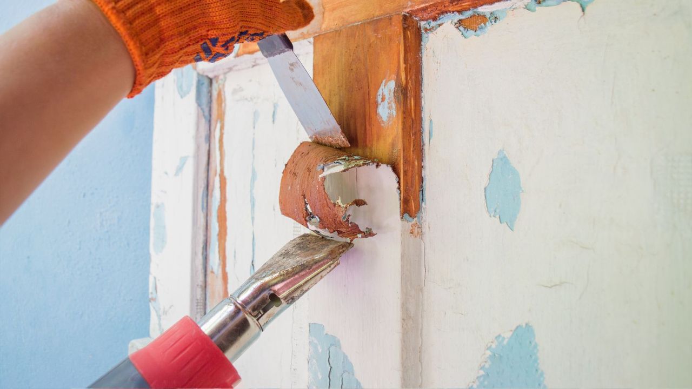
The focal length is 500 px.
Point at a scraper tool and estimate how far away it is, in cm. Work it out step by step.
Position in the image: (301, 92)
Opposite edges: (267, 37), (335, 146)
Span in pixels = sqrt((335 - 267)^2 + (146 - 37)^2) = 128 px
Actual span ≈ 9.0 cm
Distance = focal length * actual span / span in pixels = 500 * 9.0 / 128 = 35.2 cm
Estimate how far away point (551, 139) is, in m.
0.31
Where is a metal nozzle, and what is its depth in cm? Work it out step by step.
Position in the image: (271, 292)
Opposite edges: (212, 339), (335, 241)
Span in pixels = sqrt((335 - 212)^2 + (339 - 241)^2) = 157 px
Actual span ≈ 10.0 cm
Distance = focal length * actual span / span in pixels = 500 * 10.0 / 157 = 31.8 cm
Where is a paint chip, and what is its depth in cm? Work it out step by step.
Position in the image: (314, 192)
Opposite edges: (300, 143), (340, 237)
Span in pixels = sqrt((340 - 300)^2 + (237 - 143)^2) = 102 px
Actual span ≈ 6.9 cm
Distance = focal length * actual span / span in pixels = 500 * 6.9 / 102 = 33.8 cm
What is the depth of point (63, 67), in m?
0.23
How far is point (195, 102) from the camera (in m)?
0.50
